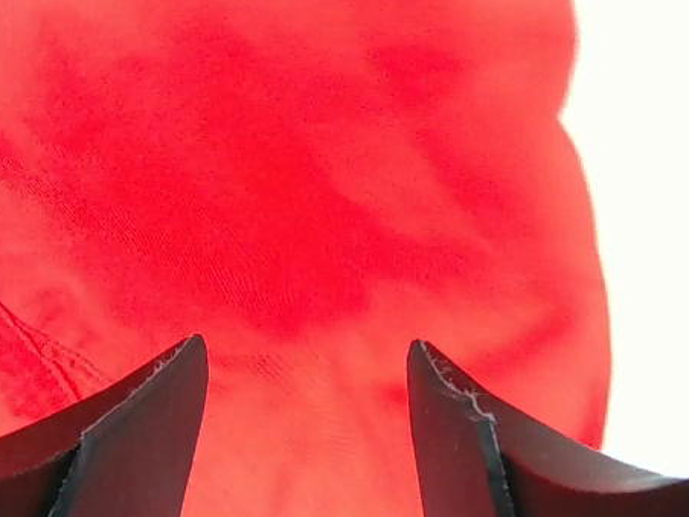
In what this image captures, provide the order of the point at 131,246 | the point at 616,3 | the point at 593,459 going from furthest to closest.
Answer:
the point at 131,246 → the point at 616,3 → the point at 593,459

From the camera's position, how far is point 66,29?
156mm

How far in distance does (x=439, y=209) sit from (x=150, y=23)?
0.299 ft

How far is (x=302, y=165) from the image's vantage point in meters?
0.17

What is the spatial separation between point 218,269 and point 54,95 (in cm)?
6.7

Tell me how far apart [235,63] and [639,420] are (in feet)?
0.58

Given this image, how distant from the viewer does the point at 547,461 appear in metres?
0.08

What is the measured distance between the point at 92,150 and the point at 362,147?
78 millimetres

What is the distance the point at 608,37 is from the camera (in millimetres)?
152

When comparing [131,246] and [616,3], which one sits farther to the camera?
[131,246]

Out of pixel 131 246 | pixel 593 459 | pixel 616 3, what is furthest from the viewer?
pixel 131 246

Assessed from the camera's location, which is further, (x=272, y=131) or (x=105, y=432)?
(x=272, y=131)

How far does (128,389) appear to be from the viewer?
0.11 metres

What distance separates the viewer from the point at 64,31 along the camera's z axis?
0.16 m

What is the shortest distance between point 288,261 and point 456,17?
0.263ft

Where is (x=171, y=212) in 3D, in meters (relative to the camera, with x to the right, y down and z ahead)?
(-0.051, -0.013, 0.176)

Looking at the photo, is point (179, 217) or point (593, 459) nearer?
point (593, 459)

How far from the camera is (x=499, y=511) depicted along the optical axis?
73 mm

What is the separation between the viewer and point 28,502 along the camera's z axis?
0.06 metres

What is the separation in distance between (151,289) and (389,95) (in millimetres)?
95

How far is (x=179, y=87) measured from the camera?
161 millimetres

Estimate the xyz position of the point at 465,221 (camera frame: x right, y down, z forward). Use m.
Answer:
(0.034, -0.010, 0.171)

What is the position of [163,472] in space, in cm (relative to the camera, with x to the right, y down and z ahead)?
(-3.4, 4.0, 10.8)
